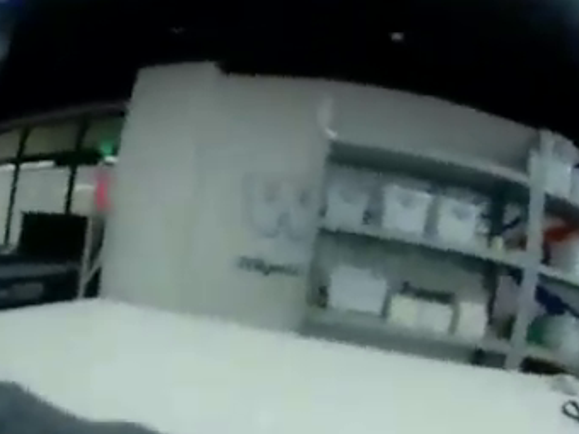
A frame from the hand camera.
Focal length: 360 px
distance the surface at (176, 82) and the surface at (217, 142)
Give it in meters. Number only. 0.75
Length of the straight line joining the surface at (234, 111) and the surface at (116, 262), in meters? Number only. 1.73
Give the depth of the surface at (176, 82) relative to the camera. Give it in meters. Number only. 3.17
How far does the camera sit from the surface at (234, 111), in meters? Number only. 3.18
